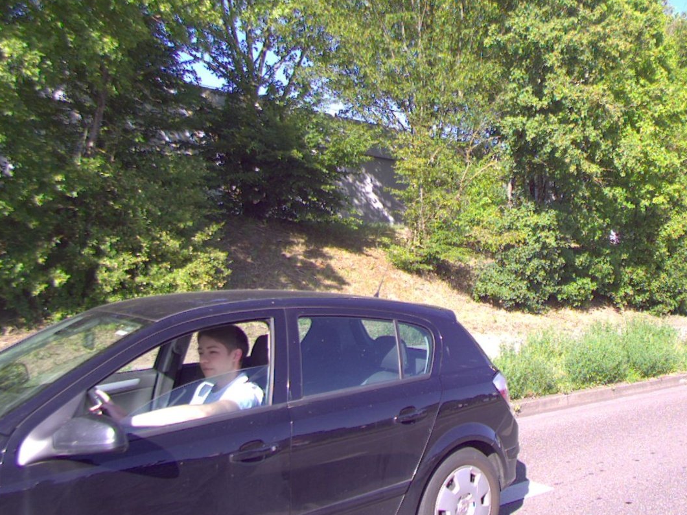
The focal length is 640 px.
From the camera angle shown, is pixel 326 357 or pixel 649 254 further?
pixel 649 254

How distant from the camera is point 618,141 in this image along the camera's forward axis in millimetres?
13829

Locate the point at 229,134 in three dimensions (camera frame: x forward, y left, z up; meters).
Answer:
(14.22, 2.41, 2.53)

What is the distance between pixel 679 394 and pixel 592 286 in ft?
26.0

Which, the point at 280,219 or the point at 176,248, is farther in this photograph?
the point at 280,219

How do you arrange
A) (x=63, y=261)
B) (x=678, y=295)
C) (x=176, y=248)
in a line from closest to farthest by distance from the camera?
1. (x=63, y=261)
2. (x=176, y=248)
3. (x=678, y=295)

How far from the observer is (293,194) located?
14465 millimetres

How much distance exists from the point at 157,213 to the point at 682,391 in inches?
334

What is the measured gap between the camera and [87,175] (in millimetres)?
9608

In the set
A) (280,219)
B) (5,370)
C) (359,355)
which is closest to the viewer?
(5,370)

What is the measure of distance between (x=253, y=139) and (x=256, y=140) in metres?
2.44

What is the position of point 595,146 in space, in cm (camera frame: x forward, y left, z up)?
(1562, -630, 268)

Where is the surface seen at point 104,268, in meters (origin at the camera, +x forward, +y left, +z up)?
(9.97, 3.50, -0.16)

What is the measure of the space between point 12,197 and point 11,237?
2.90 ft

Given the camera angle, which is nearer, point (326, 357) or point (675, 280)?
point (326, 357)

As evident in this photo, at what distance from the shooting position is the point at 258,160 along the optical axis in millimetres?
15281

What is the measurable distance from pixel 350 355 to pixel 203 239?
776 cm

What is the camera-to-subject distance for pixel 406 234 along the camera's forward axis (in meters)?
16.2

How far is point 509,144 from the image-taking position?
15.3m

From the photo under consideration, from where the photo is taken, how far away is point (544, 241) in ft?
47.7

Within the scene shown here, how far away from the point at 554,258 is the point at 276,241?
260 inches

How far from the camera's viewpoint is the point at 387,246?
1622 centimetres

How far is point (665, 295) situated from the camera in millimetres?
17686
